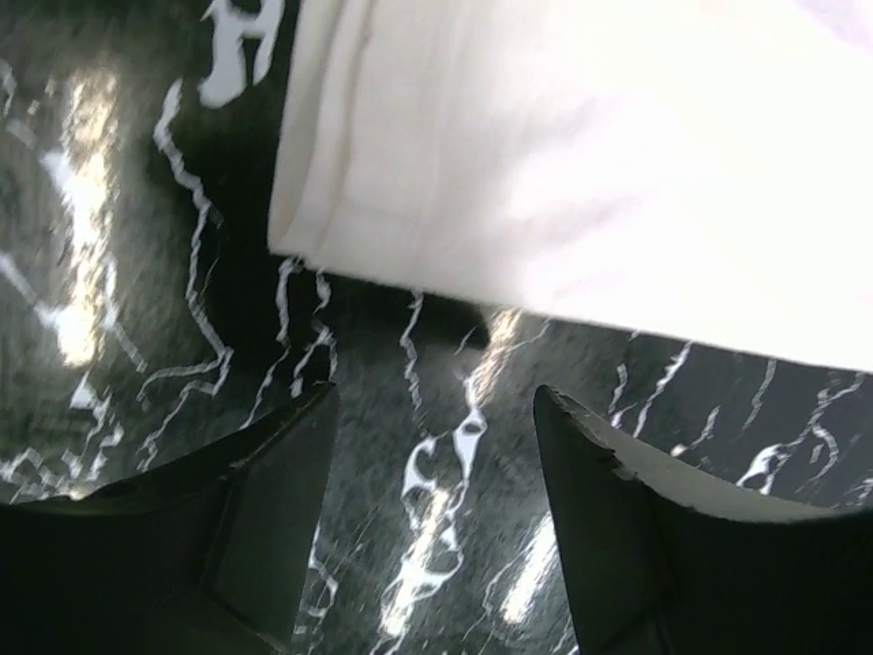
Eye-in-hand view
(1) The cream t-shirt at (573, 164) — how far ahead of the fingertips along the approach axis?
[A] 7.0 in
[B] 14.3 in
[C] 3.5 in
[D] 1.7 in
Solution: [D] 1.7 in
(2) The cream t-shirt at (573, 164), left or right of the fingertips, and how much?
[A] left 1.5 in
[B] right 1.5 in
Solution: [B] right 1.5 in
